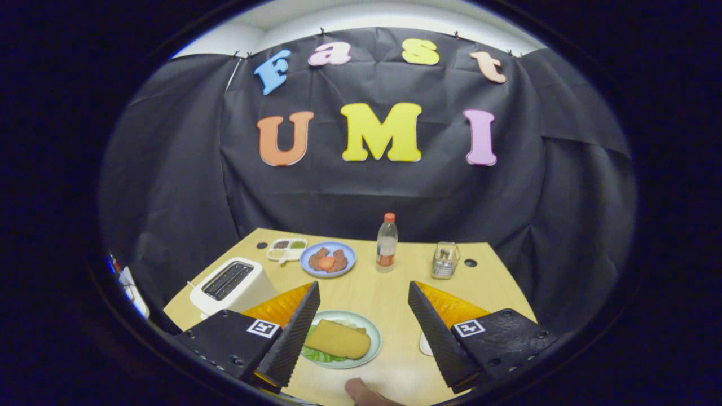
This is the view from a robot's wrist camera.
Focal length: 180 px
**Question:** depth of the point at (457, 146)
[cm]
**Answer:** 70.6 centimeters

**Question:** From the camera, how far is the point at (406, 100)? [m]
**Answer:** 0.666 meters

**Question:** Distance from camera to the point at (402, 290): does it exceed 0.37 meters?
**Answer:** Yes

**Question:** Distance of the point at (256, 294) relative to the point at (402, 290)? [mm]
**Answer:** 406 millimeters

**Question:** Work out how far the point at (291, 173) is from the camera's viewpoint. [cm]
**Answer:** 84.1 centimeters

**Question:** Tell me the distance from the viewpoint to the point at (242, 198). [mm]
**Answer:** 886 millimeters

